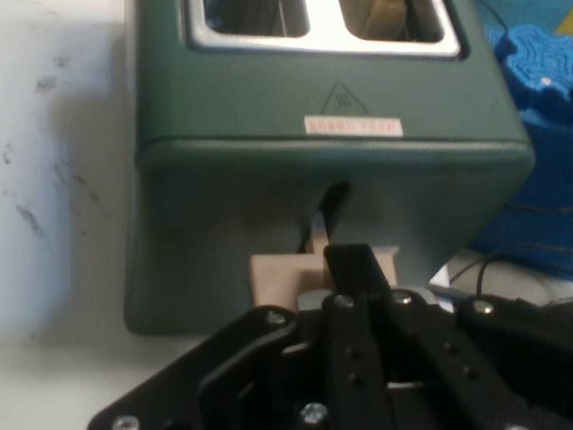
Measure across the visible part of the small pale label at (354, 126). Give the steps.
Real size ≈ 3.0 cm
Edge pixels: (304, 125), (401, 127)
Size in pixels = √((401 - 304)² + (127 - 125)²) = 97 px
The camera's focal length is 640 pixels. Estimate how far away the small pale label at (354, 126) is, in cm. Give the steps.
Distance from the camera = focal length · real size / size in pixels = 640 · 3.0 / 97 = 19.8 cm
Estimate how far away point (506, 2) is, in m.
1.081
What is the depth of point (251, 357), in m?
0.126
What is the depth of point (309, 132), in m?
0.187
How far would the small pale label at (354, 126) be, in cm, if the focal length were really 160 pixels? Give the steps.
Distance from the camera = focal length · real size / size in pixels = 160 · 3.0 / 97 = 4.9 cm
